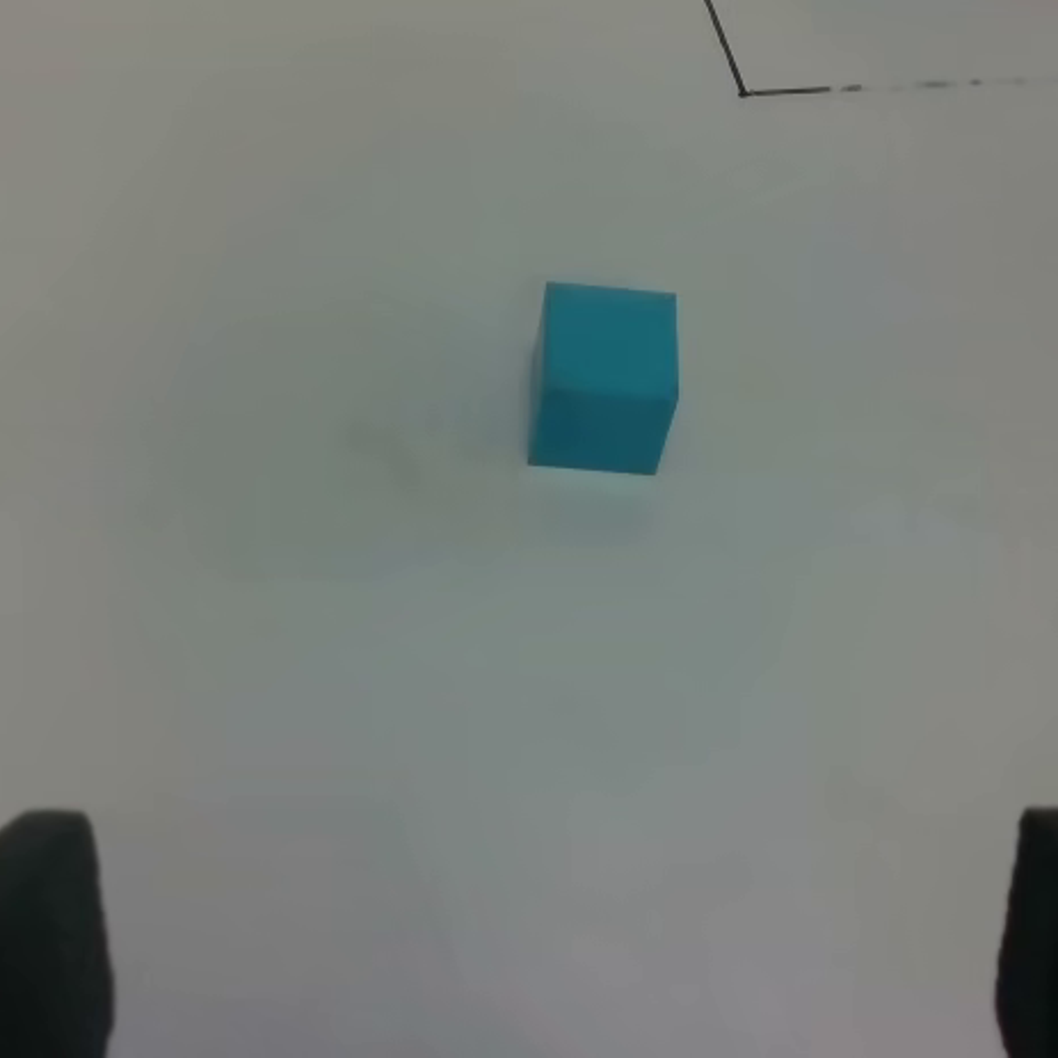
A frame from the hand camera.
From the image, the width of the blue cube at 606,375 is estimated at 0.043 metres.
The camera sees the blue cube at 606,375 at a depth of 0.395 metres.
